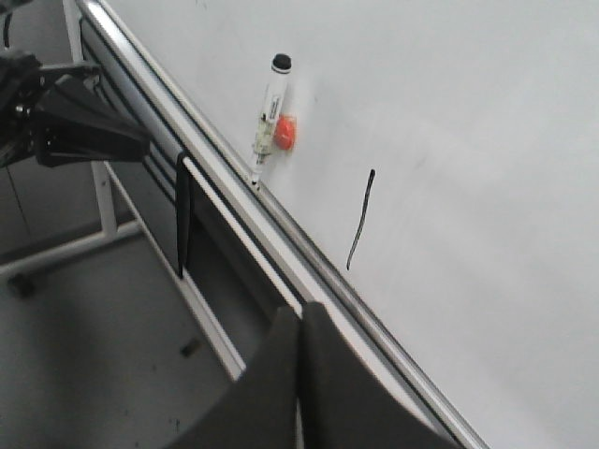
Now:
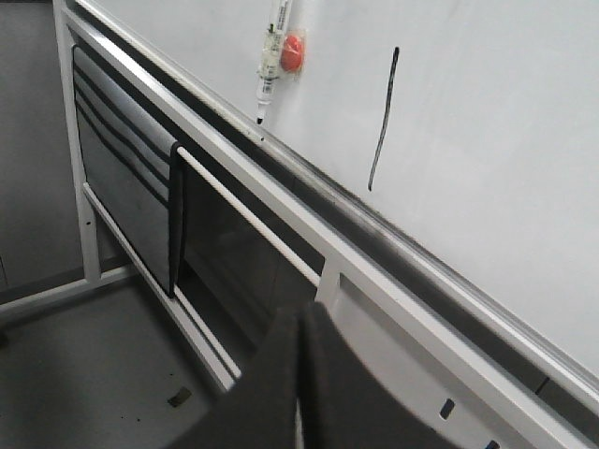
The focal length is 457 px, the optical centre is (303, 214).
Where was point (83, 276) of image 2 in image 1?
[101, 229]
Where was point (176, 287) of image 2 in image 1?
[185, 271]
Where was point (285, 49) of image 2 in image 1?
[277, 134]
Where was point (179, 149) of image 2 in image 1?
[184, 159]
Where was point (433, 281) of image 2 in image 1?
[395, 360]
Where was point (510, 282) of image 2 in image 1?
[454, 384]
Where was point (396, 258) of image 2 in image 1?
[367, 329]
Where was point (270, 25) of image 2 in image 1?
[263, 115]
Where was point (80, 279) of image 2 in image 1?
[98, 231]
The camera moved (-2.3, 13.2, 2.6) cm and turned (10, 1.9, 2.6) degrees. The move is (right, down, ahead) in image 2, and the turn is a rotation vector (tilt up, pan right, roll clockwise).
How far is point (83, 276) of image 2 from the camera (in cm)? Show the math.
In image 1: (101, 229)
Lens distortion: small
Corrected for the turn = (101, 229) rotated by (-10, -1.9, -2.6) degrees = (80, 321)
Parallax in y = 321 - 276 = 45 px
Pixels from centre = 321 - 214 = 107 px
Depth = (focal length × move down - pixels from centre × move ahead) / parallax = (457 × 13.2 - 107 × 2.6) / 45 = (6032.4 - 278.2) / 45 = 5754.2 / 45 = 127.9 cm
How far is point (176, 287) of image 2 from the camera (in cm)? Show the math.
In image 1: (185, 271)
Lens distortion: small
Corrected for the turn = (185, 271) rotated by (-10, -1.9, -2.6) degrees = (168, 362)
Parallax in y = 362 - 287 = 75 px
Pixels from centre = 362 - 214 = 148 px
Depth = (focal length × move down - pixels from centre × move ahead) / parallax = (457 × 13.2 - 148 × 2.6) / 75 = (6032.4 - 384.8) / 75 = 5647.6 / 75 = 75.3 cm
